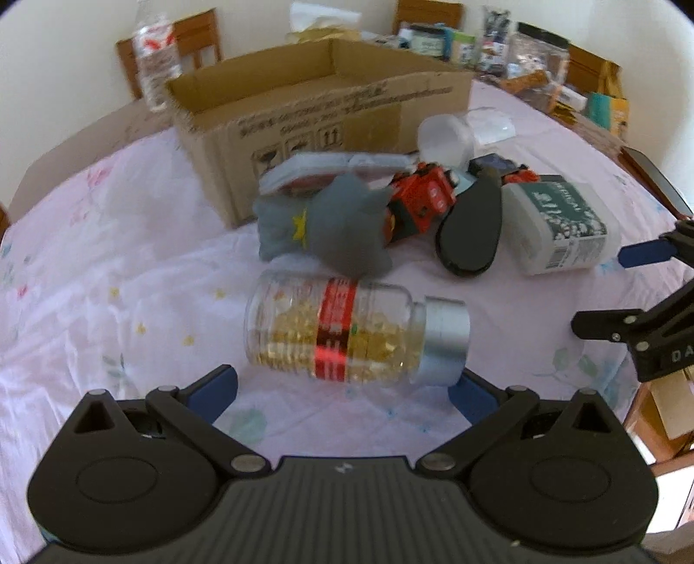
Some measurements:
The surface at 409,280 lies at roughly 18.8 centimeters from the camera.
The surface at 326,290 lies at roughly 13.2 centimeters from the camera.
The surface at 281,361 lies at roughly 13.1 centimeters from the camera.
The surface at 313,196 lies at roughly 17.1 centimeters from the camera.
